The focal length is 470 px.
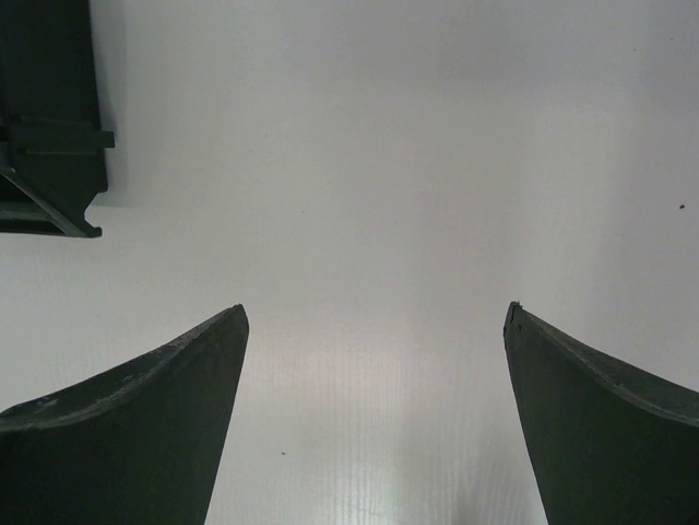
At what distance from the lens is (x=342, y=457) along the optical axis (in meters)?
0.32

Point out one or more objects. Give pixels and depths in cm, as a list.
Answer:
- bin (33, 131): 23.5 cm

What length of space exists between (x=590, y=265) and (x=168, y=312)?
26.6 centimetres

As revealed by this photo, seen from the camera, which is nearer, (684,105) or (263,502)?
(684,105)

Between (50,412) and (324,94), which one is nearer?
(50,412)

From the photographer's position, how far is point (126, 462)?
0.08 m

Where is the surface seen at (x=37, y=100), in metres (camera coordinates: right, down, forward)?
(-0.154, -0.080, 0.241)

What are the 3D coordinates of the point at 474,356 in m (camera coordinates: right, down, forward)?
(0.078, 0.058, 0.288)

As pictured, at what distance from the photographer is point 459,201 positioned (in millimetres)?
269

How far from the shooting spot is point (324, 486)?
1.072ft

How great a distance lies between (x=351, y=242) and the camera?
28.6 cm

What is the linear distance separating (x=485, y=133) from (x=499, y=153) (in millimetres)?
14

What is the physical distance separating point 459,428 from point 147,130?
0.27 m

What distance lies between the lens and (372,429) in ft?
1.02

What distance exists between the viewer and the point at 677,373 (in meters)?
0.27

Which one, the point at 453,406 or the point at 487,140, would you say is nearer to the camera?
the point at 487,140

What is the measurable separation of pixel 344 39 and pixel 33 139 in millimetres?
165

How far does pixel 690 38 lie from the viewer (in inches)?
9.09
